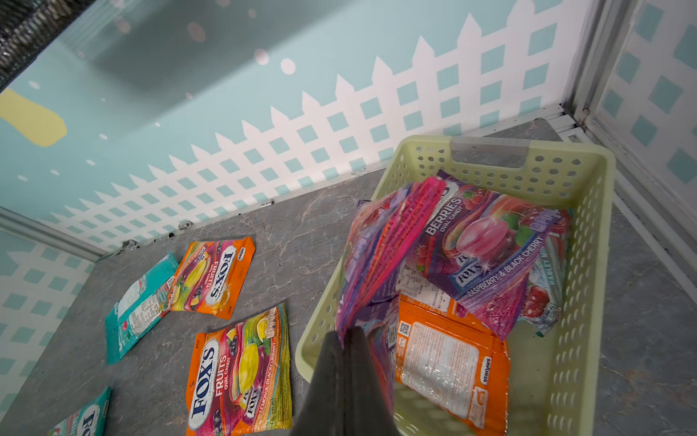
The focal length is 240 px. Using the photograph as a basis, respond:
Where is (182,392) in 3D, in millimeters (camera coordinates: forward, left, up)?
(369, 244, -255)

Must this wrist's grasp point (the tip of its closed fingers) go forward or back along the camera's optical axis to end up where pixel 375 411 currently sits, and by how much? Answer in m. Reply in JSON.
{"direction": "back", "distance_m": 0.033}

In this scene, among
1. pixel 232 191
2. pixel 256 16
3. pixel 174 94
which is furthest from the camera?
pixel 232 191

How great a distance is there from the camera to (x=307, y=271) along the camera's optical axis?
1.290 feet

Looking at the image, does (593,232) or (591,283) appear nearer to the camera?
(591,283)

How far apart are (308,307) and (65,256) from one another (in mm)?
808

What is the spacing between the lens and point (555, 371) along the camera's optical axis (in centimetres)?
21.1

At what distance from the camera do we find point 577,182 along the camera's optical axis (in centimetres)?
25.4

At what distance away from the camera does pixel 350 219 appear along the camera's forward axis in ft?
1.355

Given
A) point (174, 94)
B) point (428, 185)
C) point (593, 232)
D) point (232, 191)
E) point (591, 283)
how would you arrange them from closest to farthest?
point (428, 185) < point (591, 283) < point (593, 232) < point (174, 94) < point (232, 191)

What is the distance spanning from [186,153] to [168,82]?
13.3 cm

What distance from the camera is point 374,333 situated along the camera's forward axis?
0.098 metres

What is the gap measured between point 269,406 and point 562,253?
360mm

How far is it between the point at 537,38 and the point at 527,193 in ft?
0.682

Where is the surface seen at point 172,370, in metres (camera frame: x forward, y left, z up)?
(0.397, 0.278, -0.242)

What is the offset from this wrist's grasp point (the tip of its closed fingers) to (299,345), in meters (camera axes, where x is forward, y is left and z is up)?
(0.149, 0.044, -0.074)

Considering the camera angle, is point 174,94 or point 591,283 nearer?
point 591,283

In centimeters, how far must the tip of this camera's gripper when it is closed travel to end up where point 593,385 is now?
17.6

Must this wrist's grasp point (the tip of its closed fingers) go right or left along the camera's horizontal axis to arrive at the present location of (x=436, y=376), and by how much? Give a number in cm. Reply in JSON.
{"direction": "right", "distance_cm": 8.9}

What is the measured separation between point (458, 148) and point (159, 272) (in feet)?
1.969

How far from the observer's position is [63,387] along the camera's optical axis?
18.94 inches

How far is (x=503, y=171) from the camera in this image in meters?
0.296

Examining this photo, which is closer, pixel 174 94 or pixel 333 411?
pixel 333 411

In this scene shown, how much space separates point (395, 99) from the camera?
0.397 meters

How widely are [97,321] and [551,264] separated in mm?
843

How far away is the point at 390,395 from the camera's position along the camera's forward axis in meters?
0.105

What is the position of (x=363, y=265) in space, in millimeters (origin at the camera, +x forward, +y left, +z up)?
(89, -8, -18)
